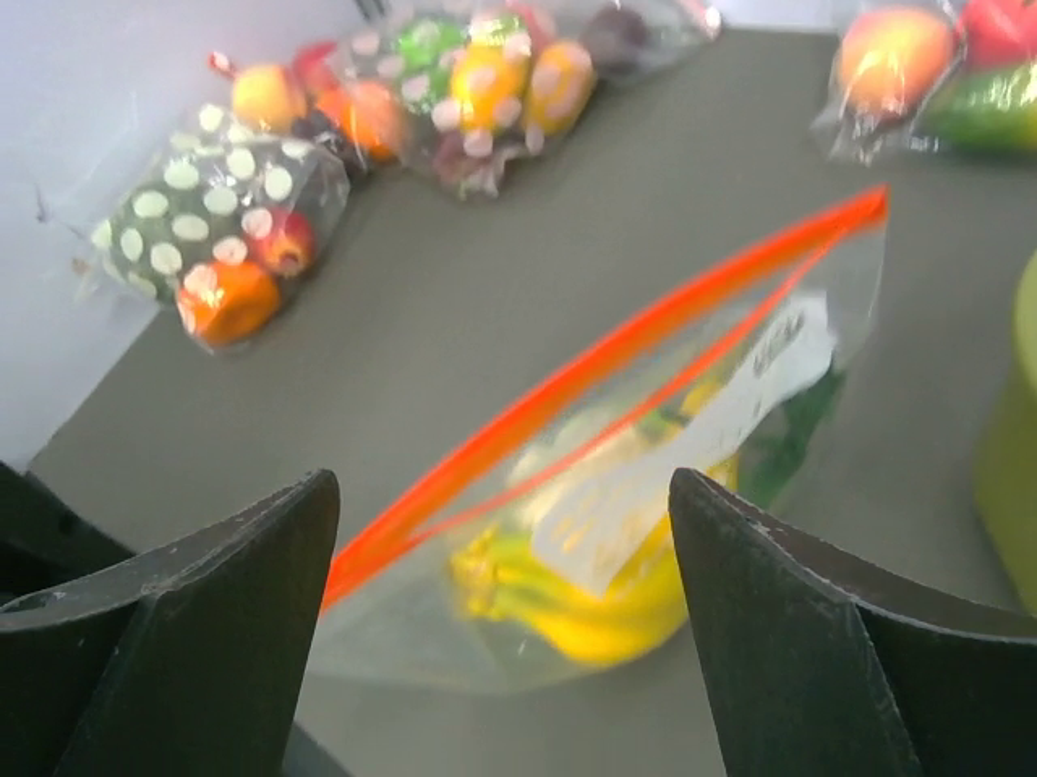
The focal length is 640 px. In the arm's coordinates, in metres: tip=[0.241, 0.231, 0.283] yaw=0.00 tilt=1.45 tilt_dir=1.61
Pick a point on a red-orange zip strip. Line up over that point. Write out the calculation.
Red-orange zip strip: pixel (650, 322)
Spot straight below the gripper: (621, 627)
Offset right in the image ≈ 0.037 m
Offset up in the image ≈ 0.072 m
Image right, in the arm's axes = (cos(yaw), sin(yaw)) = (cos(0.00), sin(0.00)) = (1.000, 0.000)
Image up, in the arm's axes = (-sin(yaw), cos(yaw)) = (0.000, 1.000)
Move = offset right * image right + offset up * image up = 0.037 * (1.000, 0.000) + 0.072 * (0.000, 1.000) = (0.037, 0.072) m
New position = tip + move = (0.241, 0.231) + (0.037, 0.072) = (0.278, 0.303) m
Length of the move = sqrt(0.037^2 + 0.072^2) = 0.081 m
Lined up before the move (within 0.02 m)? 0.081 >= 0.02, so no
